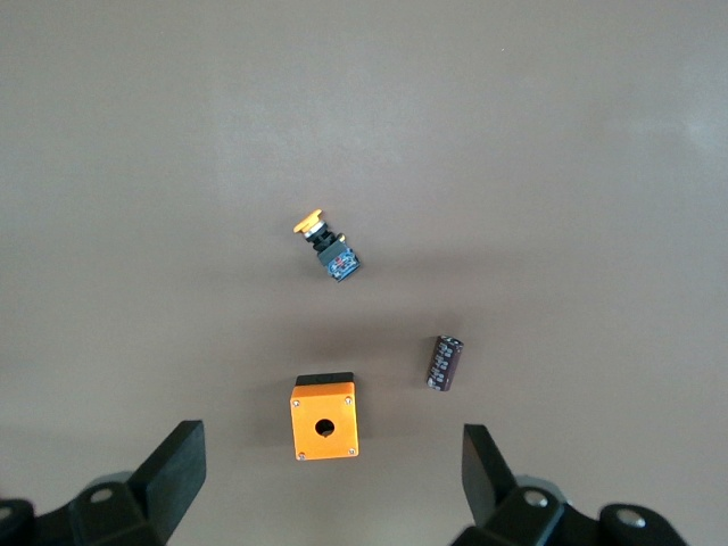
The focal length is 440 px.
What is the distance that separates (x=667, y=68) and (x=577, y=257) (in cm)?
23.4

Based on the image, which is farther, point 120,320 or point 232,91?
point 120,320

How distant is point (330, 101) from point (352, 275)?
0.654 feet

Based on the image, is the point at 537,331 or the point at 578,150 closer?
the point at 578,150

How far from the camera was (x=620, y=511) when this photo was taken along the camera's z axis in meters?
0.099

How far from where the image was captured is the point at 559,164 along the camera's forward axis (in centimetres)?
51.2

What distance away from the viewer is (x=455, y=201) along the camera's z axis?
51.6 cm

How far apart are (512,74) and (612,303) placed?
30.3 cm

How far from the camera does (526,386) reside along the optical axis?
56.4 centimetres

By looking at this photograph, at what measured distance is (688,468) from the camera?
59.6 cm

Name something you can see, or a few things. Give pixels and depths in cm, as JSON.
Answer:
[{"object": "button", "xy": [328, 249], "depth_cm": 49.3}, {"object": "cube", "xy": [324, 418], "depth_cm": 49.4}, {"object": "cylinder", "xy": [444, 362], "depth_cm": 52.7}]

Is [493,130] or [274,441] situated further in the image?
[274,441]

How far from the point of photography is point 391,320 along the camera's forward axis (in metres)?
0.541

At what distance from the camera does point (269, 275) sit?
20.64 inches

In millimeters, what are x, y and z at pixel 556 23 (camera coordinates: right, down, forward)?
(211, -279, 483)

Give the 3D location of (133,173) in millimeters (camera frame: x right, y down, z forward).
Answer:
(-265, -115, 496)

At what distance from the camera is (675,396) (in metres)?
0.575

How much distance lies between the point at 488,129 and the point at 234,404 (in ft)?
1.486
